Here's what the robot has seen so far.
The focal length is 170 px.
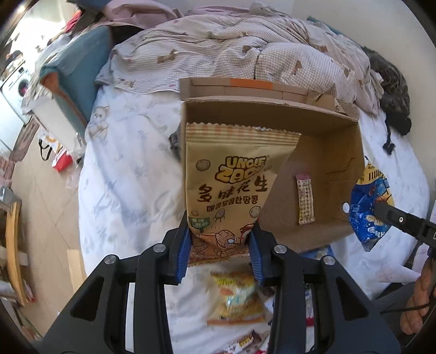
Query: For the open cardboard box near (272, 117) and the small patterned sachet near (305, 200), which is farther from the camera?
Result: Looks like the small patterned sachet.
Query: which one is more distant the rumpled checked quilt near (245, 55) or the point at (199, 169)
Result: That would be the rumpled checked quilt near (245, 55).
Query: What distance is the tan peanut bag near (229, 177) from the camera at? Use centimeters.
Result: 7.6 cm or so.
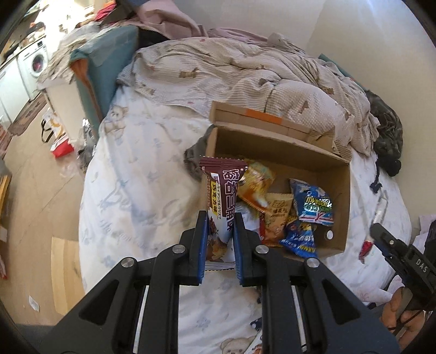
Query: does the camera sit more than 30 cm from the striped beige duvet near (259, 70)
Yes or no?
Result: Yes.
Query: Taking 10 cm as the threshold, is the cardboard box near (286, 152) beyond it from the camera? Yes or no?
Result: Yes.
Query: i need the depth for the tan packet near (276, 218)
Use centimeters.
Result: 30.2 cm, roughly.
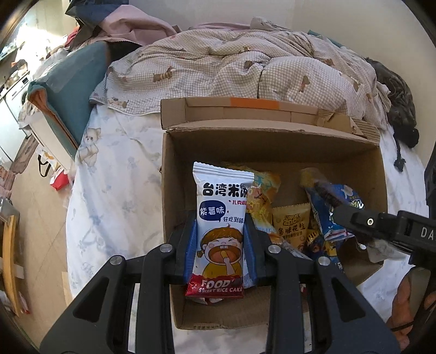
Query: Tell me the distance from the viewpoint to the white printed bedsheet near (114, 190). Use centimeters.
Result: I'd say 26.4 cm.
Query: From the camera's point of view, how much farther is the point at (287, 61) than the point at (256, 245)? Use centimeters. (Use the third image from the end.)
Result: Close to 27.2 cm.
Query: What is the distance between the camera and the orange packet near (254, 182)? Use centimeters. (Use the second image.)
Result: It's 25.9 cm away.
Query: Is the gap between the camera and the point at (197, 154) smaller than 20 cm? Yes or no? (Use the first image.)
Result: Yes.
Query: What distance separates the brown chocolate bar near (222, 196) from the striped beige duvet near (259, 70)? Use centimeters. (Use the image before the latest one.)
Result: About 56.7 cm, straight-line.
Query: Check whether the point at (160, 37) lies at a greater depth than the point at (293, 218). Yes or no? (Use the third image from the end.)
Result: Yes.
